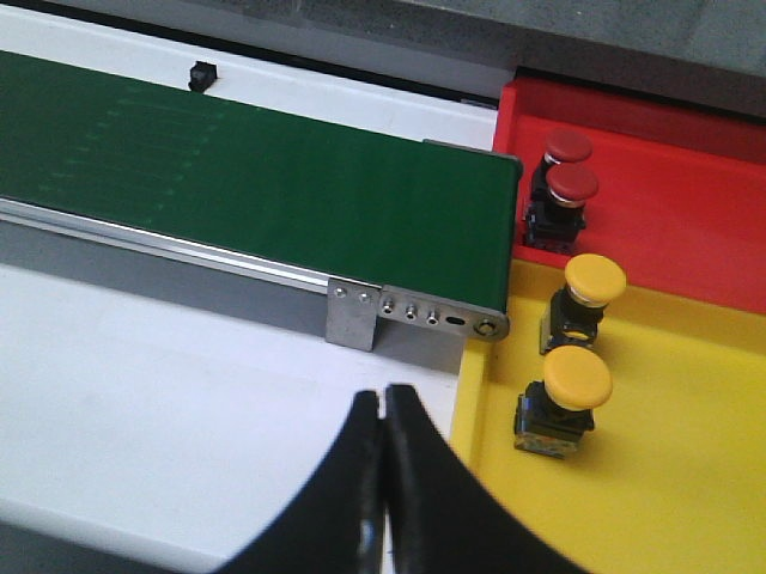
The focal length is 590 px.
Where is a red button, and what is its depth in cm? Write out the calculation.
Pixel: (565, 144)
Opposite edges: (546, 145), (591, 145)
Span in pixels = 591 − 546 = 45 px
Real span ≈ 3.5 cm
Distance = focal length × real span / span in pixels = 590 × 3.5 / 45 = 45.9 cm
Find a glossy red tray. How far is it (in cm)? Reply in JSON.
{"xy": [676, 214], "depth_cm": 53.0}
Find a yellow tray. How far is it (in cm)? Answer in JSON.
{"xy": [661, 490], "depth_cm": 36.1}
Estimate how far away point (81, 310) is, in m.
0.411
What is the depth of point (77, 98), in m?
0.449
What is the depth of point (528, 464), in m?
0.364
